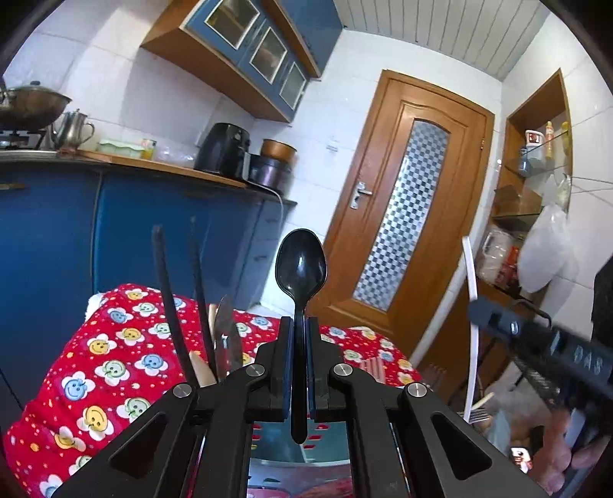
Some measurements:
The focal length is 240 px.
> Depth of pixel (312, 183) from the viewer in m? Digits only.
1.49
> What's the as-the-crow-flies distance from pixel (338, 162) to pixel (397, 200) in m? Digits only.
0.45
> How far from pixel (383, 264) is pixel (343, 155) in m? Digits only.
0.74
